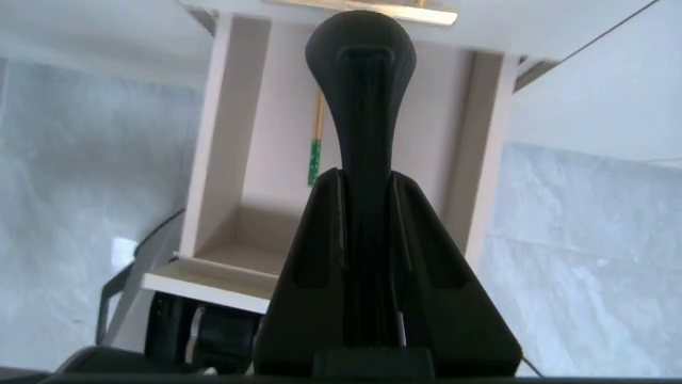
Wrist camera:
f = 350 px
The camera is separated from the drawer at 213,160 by 44 cm.
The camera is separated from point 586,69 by 38 cm.
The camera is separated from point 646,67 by 36 cm.
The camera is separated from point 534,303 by 96 cm.
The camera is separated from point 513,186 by 92 cm.
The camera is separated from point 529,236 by 94 cm.
